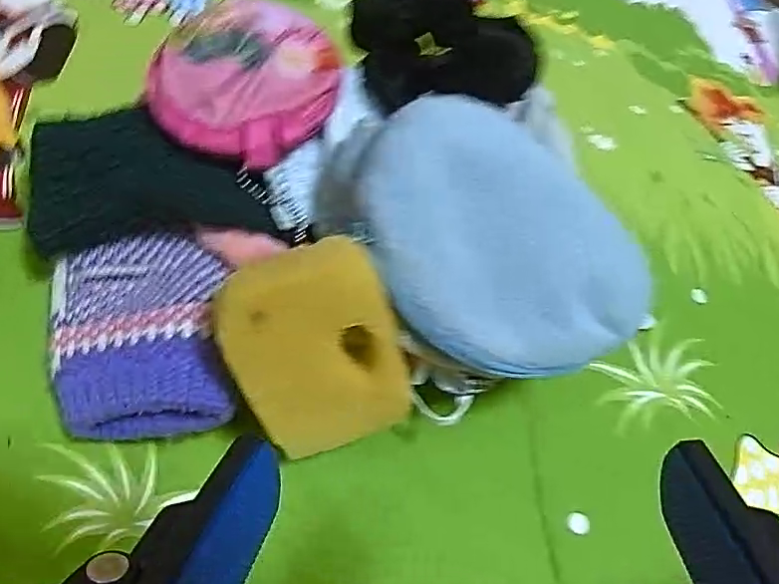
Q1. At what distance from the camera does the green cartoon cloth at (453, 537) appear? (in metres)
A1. 0.227 m.

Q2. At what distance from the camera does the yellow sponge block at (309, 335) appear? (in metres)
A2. 0.181 m.

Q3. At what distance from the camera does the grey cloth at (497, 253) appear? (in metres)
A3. 0.204 m.

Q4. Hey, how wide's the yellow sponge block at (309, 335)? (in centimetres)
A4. 5.4 cm.

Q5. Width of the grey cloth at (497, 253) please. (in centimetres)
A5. 7.8 cm.

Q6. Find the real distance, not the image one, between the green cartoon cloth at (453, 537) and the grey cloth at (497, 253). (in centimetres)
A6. 11.4 cm.

